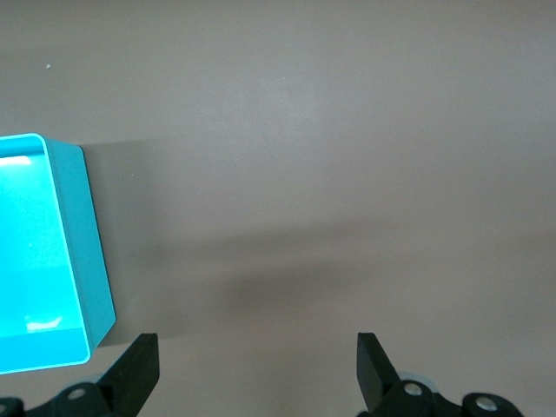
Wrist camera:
[request] Tell me how far the end effector's fingertips are from the bin @ <82, 252>.
(A) 42.4 centimeters (B) 243.8 centimeters (C) 76.0 centimeters (D) 136.1 centimeters
[reply] A
